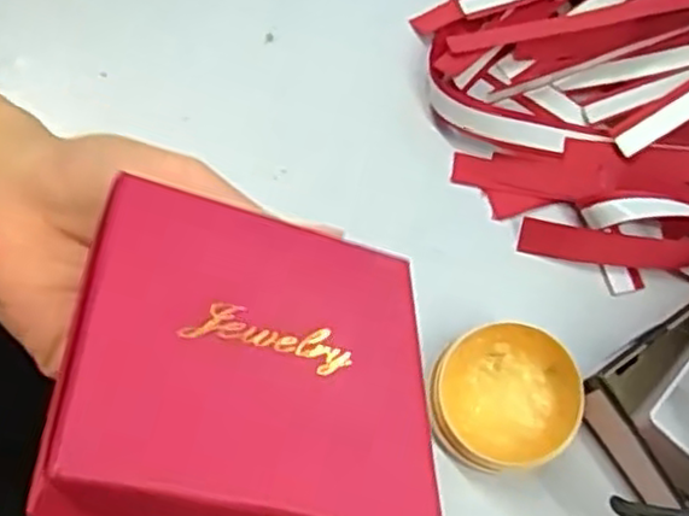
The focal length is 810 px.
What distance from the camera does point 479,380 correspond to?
307mm

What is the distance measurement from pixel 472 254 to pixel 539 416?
0.249 feet

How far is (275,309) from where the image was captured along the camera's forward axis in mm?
208

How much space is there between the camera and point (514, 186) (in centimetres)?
35.4

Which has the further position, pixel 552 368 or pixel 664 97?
pixel 664 97

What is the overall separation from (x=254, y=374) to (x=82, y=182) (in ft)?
0.288

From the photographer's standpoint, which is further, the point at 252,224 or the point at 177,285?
the point at 252,224

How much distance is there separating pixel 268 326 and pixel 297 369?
0.044 ft

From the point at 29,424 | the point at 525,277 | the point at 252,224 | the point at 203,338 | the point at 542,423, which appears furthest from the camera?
the point at 29,424

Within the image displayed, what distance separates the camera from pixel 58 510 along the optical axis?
16.1 centimetres

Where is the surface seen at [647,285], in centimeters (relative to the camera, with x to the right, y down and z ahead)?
(12.9, 1.2, 34.4)

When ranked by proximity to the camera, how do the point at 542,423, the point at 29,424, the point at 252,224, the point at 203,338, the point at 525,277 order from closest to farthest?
the point at 203,338 → the point at 252,224 → the point at 542,423 → the point at 525,277 → the point at 29,424

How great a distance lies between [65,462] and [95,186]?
0.101 meters

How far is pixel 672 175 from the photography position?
1.131ft

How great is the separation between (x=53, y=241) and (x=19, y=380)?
6.86 inches

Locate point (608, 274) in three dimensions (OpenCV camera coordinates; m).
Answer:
(0.112, 0.007, 0.342)

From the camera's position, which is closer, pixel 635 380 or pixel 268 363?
pixel 268 363

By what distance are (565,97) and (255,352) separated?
0.764 ft

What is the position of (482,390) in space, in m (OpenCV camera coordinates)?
(0.052, 0.050, 0.306)

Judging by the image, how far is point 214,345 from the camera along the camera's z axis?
19.3 cm

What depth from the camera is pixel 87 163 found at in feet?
0.795

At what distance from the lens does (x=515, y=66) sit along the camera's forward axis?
0.374 metres

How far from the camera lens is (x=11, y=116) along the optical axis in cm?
26.0
